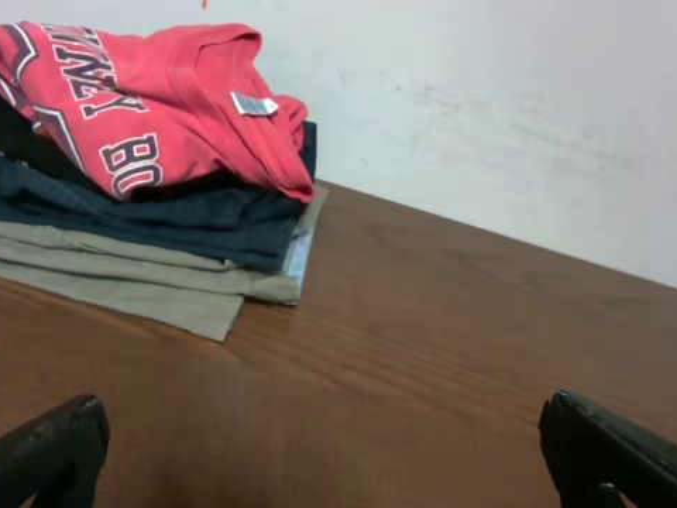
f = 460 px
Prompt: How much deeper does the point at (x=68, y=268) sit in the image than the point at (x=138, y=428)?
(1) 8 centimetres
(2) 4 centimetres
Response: 1

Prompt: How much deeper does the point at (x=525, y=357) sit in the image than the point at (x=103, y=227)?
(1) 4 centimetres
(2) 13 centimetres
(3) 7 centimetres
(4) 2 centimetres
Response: 3

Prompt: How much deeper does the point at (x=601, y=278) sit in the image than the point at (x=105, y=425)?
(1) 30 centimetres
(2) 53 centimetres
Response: 2

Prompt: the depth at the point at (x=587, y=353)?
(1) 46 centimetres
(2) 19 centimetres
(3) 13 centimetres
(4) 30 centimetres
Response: 1

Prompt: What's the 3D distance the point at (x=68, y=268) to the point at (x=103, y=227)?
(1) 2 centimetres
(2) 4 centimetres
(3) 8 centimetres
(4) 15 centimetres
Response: 2

